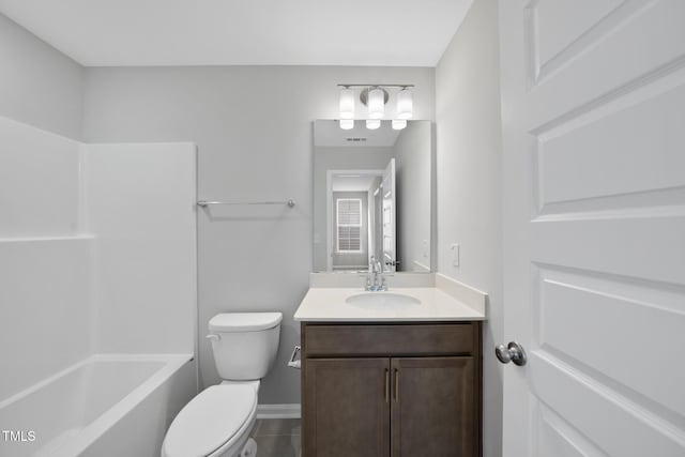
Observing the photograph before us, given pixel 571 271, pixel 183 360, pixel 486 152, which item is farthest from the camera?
pixel 183 360

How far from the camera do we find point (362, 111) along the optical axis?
2.11 meters

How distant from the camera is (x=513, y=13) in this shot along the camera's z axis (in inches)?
32.1

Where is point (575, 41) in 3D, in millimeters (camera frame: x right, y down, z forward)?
(462, -372, 607)

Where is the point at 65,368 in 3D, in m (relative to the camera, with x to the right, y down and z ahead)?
(-1.64, 0.83, 1.82)

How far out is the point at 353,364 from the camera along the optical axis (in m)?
1.43

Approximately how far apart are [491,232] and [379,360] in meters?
0.77

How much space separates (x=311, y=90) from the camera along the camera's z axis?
2086mm

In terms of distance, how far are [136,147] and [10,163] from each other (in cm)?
62

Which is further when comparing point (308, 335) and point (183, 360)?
point (183, 360)

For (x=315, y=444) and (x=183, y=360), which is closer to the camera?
(x=315, y=444)

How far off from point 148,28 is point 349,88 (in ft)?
3.94

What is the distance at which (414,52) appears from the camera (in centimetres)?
194

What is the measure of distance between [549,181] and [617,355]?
36cm

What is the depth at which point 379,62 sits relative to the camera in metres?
2.04

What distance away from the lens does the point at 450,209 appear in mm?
1830

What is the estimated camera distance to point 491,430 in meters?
1.37

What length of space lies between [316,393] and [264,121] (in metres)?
1.69

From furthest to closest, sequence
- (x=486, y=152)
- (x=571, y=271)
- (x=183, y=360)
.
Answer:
(x=183, y=360) > (x=486, y=152) > (x=571, y=271)

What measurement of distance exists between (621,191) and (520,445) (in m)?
0.68

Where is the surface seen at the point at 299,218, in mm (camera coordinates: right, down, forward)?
(-297, -66, 2096)

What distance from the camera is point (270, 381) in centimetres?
210

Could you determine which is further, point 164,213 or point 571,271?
point 164,213
